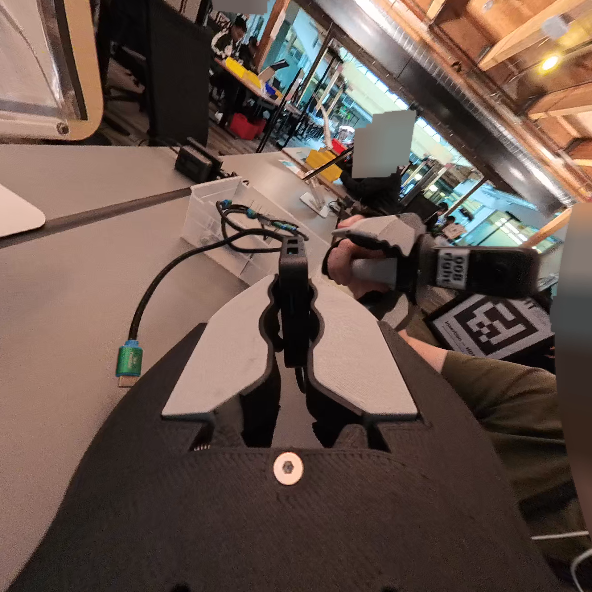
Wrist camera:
1. Range to pixel (x=42, y=126)? [m]
Estimated at 0.239 m.
2. Range to pixel (x=277, y=168)? [m]
Estimated at 1.414 m.
3. Range to pixel (x=205, y=234)? [m]
Estimated at 0.457 m.
4. Range to pixel (x=225, y=344)? [m]
Estimated at 0.085 m.
5. Range to pixel (x=14, y=59)? [m]
Estimated at 0.217 m.
6. Range to pixel (x=521, y=74)? [m]
Estimated at 4.229 m.
7. Pixel (x=559, y=36): less than 1.9 m from camera? (yes/no)
No
